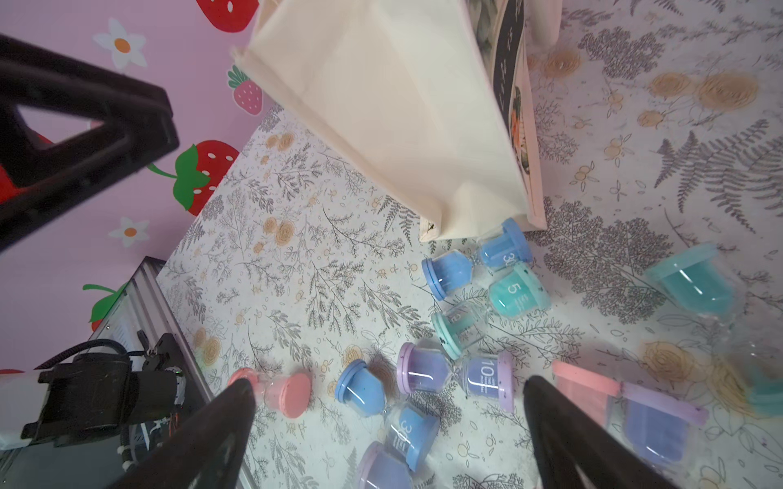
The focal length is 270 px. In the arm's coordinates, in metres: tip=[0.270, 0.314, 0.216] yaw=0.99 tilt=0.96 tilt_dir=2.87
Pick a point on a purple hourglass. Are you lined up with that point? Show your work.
Purple hourglass: pixel (458, 374)
Where the gripper would land if lowered straight down: (467, 384)
Gap right in the picture ~ -0.010 m
Gap up in the picture ~ 0.008 m
Picture right, in the arm's axes = (cos(yaw), sin(yaw)) = (cos(0.99), sin(0.99)) = (0.549, 0.836)
Picture up, in the arm's axes = (-sin(yaw), cos(yaw)) = (-0.836, 0.549)
Move = gap right * picture right + gap up * picture up = -0.010 * (0.549, 0.836) + 0.008 * (-0.836, 0.549) = (-0.012, -0.004) m
Target = tip + move = (0.270, 0.314) + (-0.012, -0.004) = (0.258, 0.310) m
Distance to move = sqrt((-0.012)**2 + (-0.004)**2) = 0.013 m
Lined up (within 0.02 m)? 0.013 < 0.02, so yes
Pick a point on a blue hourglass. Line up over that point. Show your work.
Blue hourglass: pixel (474, 263)
Where the gripper would land if lowered straight down: (467, 384)
Gap right in the picture ~ 0.018 m
Gap up in the picture ~ 0.106 m
Picture right, in the arm's axes = (cos(yaw), sin(yaw)) = (cos(0.99), sin(0.99)) = (0.549, 0.836)
Picture up, in the arm's axes = (-sin(yaw), cos(yaw)) = (-0.836, 0.549)
Move = gap right * picture right + gap up * picture up = 0.018 * (0.549, 0.836) + 0.106 * (-0.836, 0.549) = (-0.079, 0.073) m
Target = tip + move = (0.270, 0.314) + (-0.079, 0.073) = (0.191, 0.387) m
Distance to move = sqrt((-0.079)**2 + 0.073**2) = 0.108 m
Lined up to begin with (within 0.02 m)? 0.108 >= 0.02, so no
